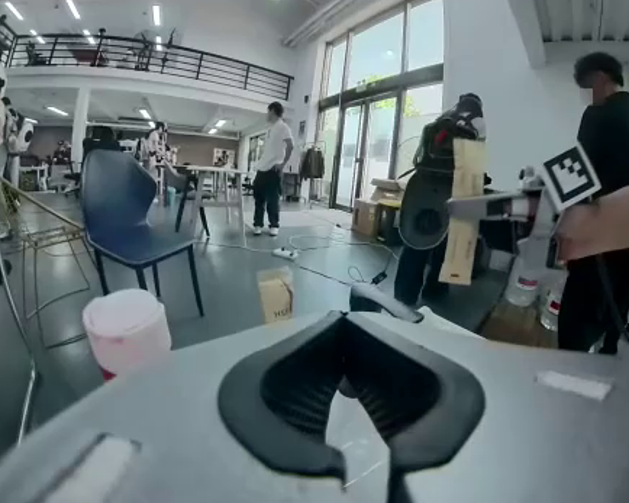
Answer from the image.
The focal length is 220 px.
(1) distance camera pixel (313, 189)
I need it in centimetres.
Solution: 540.1 centimetres
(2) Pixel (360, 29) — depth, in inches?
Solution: 128.5 inches
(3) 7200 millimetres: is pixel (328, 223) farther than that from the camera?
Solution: no
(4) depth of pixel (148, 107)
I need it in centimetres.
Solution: 464.9 centimetres
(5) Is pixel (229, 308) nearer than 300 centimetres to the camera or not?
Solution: yes
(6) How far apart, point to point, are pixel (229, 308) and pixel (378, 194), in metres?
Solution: 2.702 metres
